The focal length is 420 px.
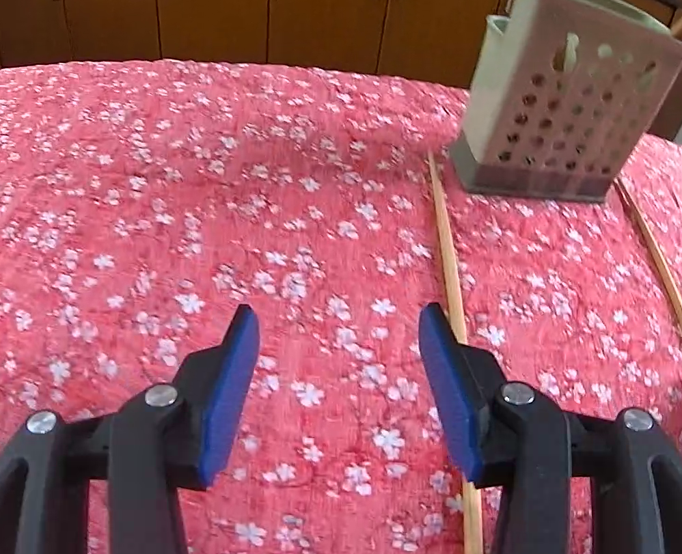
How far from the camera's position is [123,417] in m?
0.070

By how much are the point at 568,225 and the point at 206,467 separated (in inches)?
10.92

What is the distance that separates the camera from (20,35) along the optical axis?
41.78 inches

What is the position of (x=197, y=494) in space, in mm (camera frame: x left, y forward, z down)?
(54, 141, 86)

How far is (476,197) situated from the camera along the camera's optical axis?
0.887ft

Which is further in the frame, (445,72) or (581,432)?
(445,72)

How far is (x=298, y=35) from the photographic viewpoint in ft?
3.992

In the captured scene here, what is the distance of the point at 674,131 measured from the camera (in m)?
1.501

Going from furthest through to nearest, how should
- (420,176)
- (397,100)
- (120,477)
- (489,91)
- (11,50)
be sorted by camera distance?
1. (11,50)
2. (397,100)
3. (420,176)
4. (489,91)
5. (120,477)

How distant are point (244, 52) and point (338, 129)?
1.199 meters

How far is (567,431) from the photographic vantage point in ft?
0.221

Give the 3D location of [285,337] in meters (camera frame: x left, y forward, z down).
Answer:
(0.025, 0.190, 0.028)

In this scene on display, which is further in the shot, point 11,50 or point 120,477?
point 11,50

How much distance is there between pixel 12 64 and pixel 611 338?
6.442 feet

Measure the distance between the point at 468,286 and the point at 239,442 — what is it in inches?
5.53

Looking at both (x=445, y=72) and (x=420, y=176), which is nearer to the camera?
(x=420, y=176)

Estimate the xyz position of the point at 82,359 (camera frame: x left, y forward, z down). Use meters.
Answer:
(0.118, 0.166, 0.043)

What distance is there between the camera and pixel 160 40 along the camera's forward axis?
1.184 m

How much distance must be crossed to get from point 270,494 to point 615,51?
284 millimetres

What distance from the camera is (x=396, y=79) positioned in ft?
1.192

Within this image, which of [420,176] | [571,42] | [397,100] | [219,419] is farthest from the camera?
[397,100]

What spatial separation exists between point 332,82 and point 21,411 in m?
0.342

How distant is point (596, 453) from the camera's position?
67 millimetres
